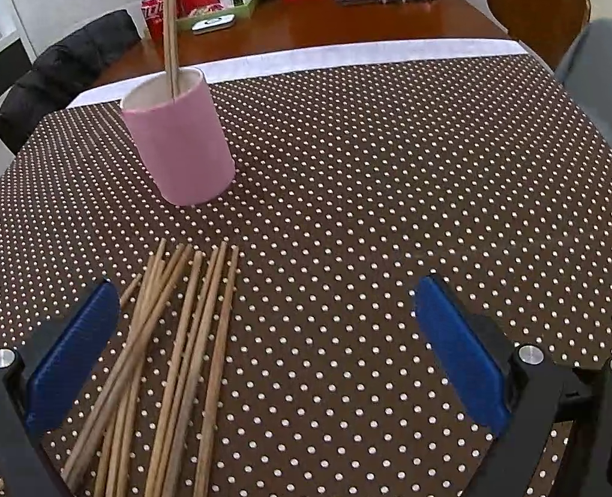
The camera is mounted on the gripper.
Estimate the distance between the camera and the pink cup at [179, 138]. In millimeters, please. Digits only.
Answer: 282
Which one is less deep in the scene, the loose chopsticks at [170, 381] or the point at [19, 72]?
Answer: loose chopsticks at [170, 381]
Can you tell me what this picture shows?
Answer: An open gripper with blue pads is over a table covered in dark polka-dot cloth, with a bunch of thin wooden sticks lying near a pink cup that has a few more sticks standing in it.
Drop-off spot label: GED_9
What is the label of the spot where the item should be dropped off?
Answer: GED_9
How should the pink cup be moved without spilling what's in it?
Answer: Grip its sides and keep it upright
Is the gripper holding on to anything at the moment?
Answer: No, nothing
